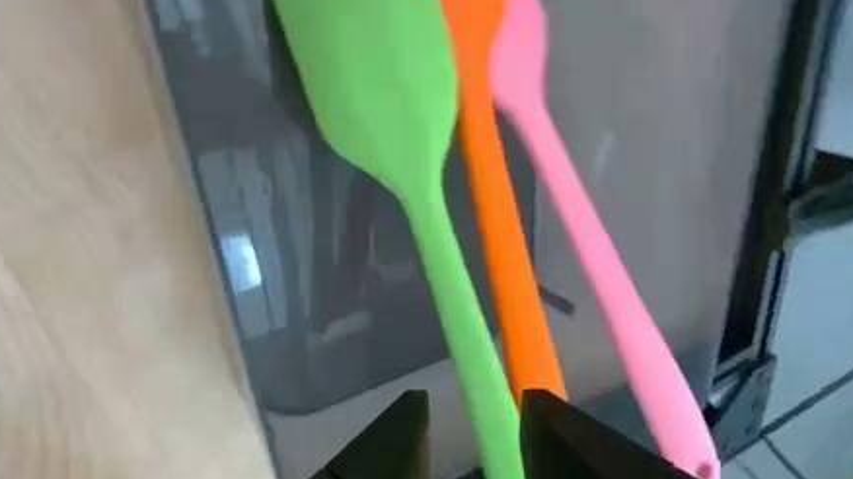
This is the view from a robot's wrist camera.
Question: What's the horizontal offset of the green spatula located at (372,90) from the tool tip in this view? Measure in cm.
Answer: Best guess: 2.0 cm left.

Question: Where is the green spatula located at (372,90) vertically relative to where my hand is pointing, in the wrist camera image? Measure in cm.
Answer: I'd say 5.2 cm up.

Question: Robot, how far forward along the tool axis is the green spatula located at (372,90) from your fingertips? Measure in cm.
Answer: Still 6.5 cm.

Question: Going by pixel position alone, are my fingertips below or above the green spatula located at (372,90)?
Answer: In the picture, the fingertips are below the green spatula located at (372,90).

